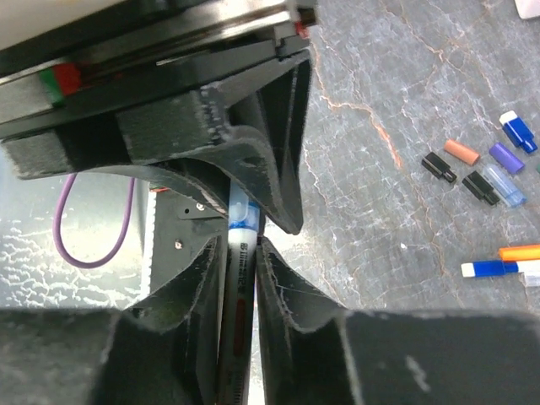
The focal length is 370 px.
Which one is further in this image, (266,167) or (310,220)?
(310,220)

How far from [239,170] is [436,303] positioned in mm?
291

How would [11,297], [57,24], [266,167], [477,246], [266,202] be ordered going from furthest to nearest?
[11,297]
[477,246]
[266,202]
[266,167]
[57,24]

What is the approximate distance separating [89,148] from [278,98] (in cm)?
7.3

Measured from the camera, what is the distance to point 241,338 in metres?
0.120

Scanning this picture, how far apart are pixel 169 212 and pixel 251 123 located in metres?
0.361

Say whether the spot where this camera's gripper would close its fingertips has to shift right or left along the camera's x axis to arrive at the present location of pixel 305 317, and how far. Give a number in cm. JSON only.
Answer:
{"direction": "right", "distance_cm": 2.0}

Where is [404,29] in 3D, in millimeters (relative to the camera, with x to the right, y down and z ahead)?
(150, -195, 419)

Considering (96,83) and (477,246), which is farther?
(477,246)

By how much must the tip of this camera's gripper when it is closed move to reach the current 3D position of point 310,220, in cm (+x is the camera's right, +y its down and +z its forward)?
(5.5, 0.2, 24.2)

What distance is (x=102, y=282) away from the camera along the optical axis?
44.4 centimetres

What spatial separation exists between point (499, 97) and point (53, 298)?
1.857ft

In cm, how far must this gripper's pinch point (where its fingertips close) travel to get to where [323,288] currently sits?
24.0

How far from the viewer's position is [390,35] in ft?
1.388

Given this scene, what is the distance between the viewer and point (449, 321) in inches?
1.39

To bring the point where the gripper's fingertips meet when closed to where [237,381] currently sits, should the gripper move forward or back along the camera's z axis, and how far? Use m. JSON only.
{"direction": "back", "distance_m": 0.034}

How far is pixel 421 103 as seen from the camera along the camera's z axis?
1.282 ft

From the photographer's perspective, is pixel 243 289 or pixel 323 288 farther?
pixel 323 288

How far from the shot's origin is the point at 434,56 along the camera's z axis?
0.400 m

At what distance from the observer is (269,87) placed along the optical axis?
132 mm

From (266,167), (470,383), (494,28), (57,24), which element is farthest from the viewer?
(494,28)

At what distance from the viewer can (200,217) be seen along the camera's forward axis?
0.422 meters

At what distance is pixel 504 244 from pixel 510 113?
122 mm

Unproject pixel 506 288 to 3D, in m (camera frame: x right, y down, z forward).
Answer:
(0.201, 0.073, 0.325)

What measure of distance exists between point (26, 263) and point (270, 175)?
0.516 metres

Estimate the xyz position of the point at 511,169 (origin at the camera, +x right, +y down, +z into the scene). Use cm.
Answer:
(21.7, -3.0, 34.3)

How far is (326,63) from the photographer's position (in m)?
0.437
